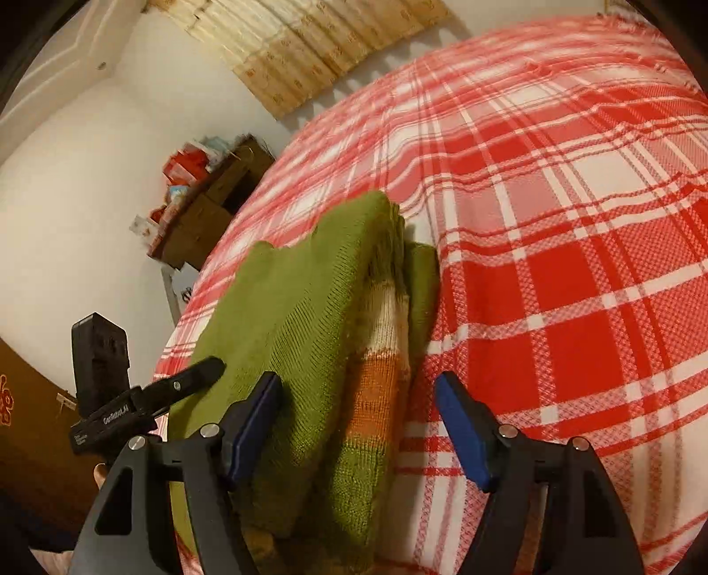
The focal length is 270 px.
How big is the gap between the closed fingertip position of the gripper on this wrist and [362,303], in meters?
0.04

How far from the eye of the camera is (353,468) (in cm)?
9.2

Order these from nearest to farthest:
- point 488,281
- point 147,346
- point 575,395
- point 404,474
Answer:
point 575,395
point 404,474
point 488,281
point 147,346

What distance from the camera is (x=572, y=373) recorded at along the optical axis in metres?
0.08

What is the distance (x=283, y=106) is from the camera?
158.9 cm

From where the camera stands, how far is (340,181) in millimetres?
323

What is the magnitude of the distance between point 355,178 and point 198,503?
1.074 feet

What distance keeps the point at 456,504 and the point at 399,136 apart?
1.149ft

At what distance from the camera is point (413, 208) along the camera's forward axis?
18.9 cm

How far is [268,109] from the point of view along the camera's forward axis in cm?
161.2

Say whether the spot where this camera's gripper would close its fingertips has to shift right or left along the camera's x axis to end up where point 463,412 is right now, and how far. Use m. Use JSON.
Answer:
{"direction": "right", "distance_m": 0.034}

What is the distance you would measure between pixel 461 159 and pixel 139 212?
2249 mm

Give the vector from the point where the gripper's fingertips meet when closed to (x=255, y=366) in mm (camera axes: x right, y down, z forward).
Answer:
(-55, -4, 5)

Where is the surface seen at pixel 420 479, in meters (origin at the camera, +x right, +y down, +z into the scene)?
(0.026, 0.072, 0.093)

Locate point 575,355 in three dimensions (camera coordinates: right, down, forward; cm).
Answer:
(8.6, 2.0, 8.1)

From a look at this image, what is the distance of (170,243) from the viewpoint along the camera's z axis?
145.2 cm

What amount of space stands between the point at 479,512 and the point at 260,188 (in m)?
0.80

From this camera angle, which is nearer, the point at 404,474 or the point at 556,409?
the point at 556,409

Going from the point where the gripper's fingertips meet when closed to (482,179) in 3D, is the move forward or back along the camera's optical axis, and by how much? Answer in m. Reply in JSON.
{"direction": "forward", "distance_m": 0.034}

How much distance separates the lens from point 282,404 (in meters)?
0.11

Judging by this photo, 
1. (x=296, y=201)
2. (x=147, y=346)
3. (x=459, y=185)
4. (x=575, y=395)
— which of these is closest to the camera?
(x=575, y=395)

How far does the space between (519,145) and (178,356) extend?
513mm

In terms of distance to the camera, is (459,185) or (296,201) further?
(296,201)

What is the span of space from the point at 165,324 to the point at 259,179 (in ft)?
4.27

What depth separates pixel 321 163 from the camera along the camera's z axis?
0.44 metres

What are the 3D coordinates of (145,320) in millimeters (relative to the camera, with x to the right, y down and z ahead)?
(-1466, 111, 1466)

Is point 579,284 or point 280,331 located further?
point 280,331
